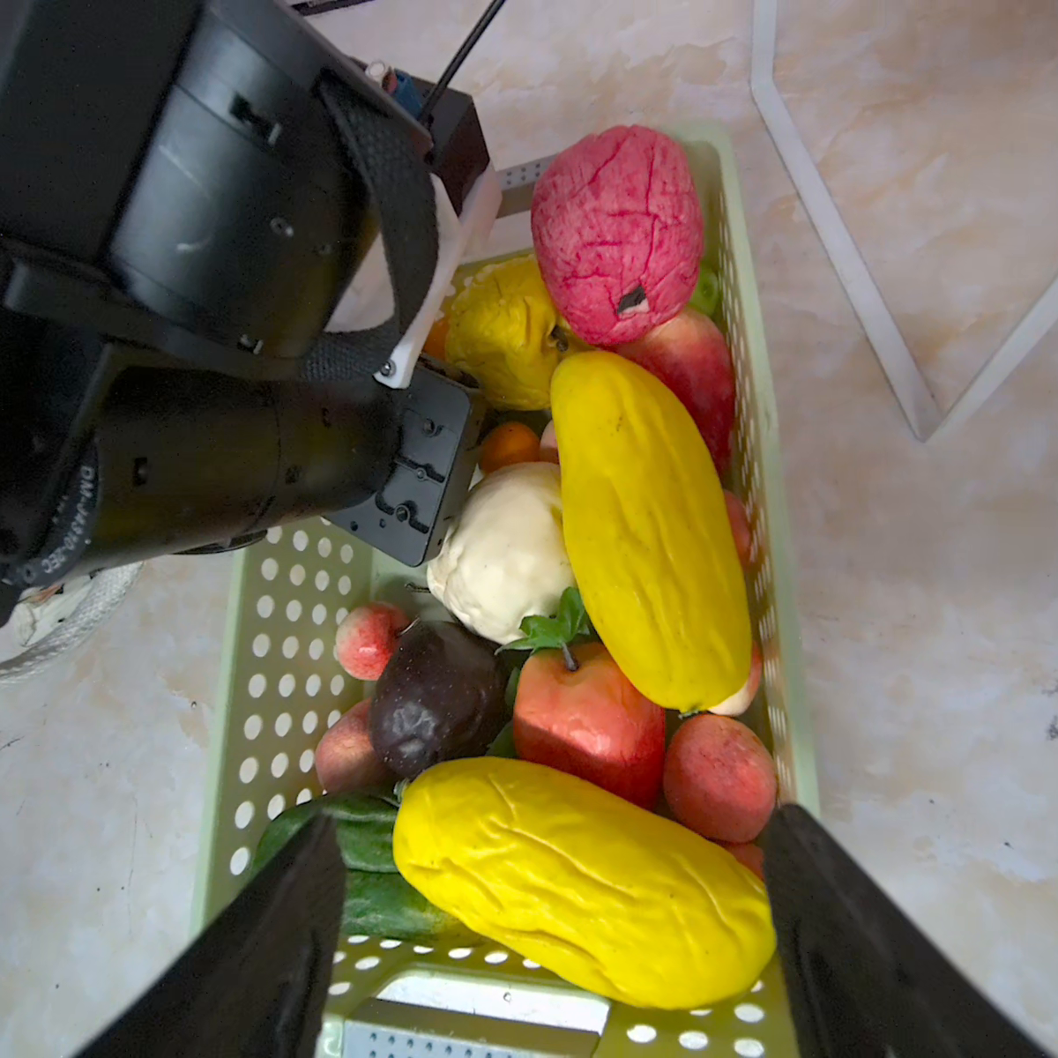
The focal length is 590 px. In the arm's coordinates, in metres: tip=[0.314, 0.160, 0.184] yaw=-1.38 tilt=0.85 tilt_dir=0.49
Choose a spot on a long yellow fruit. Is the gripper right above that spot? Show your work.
Long yellow fruit: pixel (573, 875)
Going straight down, the gripper lands at: (667, 769)
Error right in the image: about -0.023 m
Error up in the image: about -0.025 m
Image right, in the arm's axes = (cos(yaw), sin(yaw)) = (cos(-1.38), sin(-1.38)) = (0.190, -0.982)
Image up, in the arm's axes = (-sin(yaw), cos(yaw)) = (0.982, 0.190)
Move = error right * image right + error up * image up = -0.023 * (0.190, -0.982) + (-0.025) * (0.982, 0.190) = (-0.029, 0.018) m
New position = tip + move = (0.314, 0.160) + (-0.029, 0.018) = (0.285, 0.178) m
Distance to move = sqrt((-0.029)^2 + 0.018^2) = 0.034 m
Lined up (within 0.02 m)? 0.034 >= 0.02, so no
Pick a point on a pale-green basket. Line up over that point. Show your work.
Pale-green basket: pixel (309, 575)
Going straight down, the gripper lands at: (667, 769)
Error right in the image: about -0.155 m
Error up in the image: about 0.076 m
Image right, in the arm's axes = (cos(yaw), sin(yaw)) = (cos(-1.38), sin(-1.38)) = (0.190, -0.982)
Image up, in the arm's axes = (-sin(yaw), cos(yaw)) = (0.982, 0.190)
Move = error right * image right + error up * image up = -0.155 * (0.190, -0.982) + 0.076 * (0.982, 0.190) = (0.045, 0.167) m
New position = tip + move = (0.314, 0.160) + (0.045, 0.167) = (0.359, 0.327) m
Distance to move = sqrt(0.045^2 + 0.167^2) = 0.173 m
Lined up before the move (within 0.02 m)? 0.173 >= 0.02, so no
